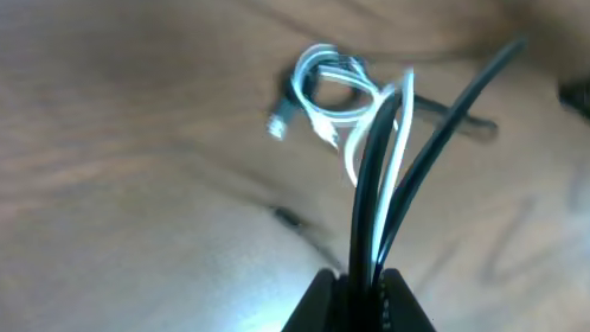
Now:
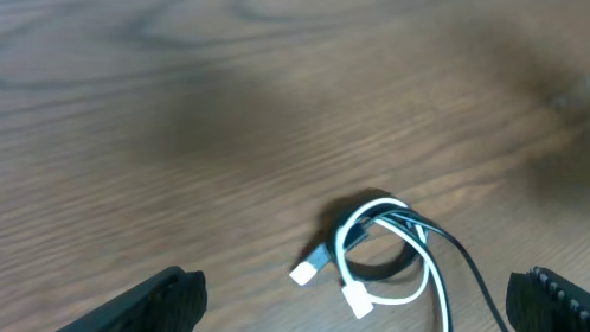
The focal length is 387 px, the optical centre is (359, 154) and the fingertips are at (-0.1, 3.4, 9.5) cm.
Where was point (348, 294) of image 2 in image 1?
[315, 124]
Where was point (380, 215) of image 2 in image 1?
[323, 65]
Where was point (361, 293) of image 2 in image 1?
[324, 118]
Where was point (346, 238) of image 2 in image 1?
[302, 86]
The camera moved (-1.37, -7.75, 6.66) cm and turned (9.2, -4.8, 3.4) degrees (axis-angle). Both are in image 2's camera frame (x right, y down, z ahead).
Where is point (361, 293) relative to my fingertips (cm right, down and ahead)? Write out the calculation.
Match in image 1: (324, 118)
Lens distortion: small
Without the rotation = (324, 118) rotated by (-9.2, 4.8, -3.4) degrees = (356, 181)
Disparity in y = 181 - 293 = -112 px
Pixels from centre = 181 - 154 = 27 px
Depth = (focal length * move down - pixels from centre * move ahead) / disparity = (387 * (-7.75) - 27 * 6.66) / (-112) = (-2999.25 - 179.82) / (-112) = -3179.07 / (-112) = 28.4 cm
Right of the camera = (x - centre x) * depth / focal length = (361 - 359) * 28.4 / 387 = 0.1 cm
Down from the camera = (y - centre y) * depth / focal length = (293 - 154) * 28.4 / 387 = 10.2 cm
Offset = (right, down, depth) - fingertips = (0.1, 10.2, 28.4) - (-0.1, 3.4, 9.5) = (0.2, 6.8, 18.9) cm
If I closed now, would that point be between the fingertips? no
